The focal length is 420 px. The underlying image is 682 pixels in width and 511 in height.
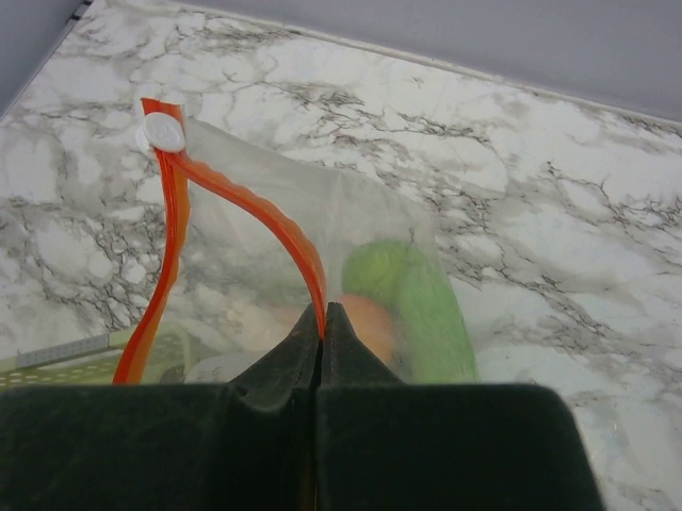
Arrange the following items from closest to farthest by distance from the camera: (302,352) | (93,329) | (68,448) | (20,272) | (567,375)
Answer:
(68,448)
(302,352)
(567,375)
(93,329)
(20,272)

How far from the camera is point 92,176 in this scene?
48.5cm

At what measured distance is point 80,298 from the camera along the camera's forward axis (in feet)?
1.425

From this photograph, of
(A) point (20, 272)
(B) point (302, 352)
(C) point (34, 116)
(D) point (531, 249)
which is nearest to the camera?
(B) point (302, 352)

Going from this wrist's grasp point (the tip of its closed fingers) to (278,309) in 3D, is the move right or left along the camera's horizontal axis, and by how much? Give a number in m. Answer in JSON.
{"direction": "left", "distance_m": 0.057}

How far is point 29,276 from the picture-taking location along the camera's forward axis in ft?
1.480

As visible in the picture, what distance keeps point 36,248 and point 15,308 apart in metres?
0.068

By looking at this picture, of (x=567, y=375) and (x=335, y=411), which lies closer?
(x=335, y=411)

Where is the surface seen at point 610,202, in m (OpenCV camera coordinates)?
(0.255, -0.053, 0.396)

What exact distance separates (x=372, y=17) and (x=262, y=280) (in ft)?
1.055

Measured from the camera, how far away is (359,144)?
0.453 metres

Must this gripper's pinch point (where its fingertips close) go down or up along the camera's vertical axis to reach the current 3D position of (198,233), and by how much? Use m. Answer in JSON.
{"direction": "up", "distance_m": 0.045}

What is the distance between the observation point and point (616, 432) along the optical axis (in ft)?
1.093

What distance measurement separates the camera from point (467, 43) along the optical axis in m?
0.452

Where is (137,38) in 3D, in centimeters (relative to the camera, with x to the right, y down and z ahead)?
(-27.4, -29.2, 55.1)

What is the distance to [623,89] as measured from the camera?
1.379 ft

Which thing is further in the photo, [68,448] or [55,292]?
[55,292]

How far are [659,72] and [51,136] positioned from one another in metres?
0.672

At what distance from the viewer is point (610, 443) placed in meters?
0.331

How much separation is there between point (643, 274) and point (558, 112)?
185 mm

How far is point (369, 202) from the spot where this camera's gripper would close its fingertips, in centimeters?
28.8

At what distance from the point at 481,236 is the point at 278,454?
1.244ft

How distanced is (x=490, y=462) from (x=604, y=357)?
0.393m

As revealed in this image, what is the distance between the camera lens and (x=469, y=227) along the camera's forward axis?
1.332 ft

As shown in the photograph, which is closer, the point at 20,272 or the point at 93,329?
the point at 93,329

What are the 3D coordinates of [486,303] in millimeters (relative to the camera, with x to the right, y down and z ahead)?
(130, 42, 380)

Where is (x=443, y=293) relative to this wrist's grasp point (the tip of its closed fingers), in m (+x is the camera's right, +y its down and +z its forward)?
(0.098, 0.013, 0.236)
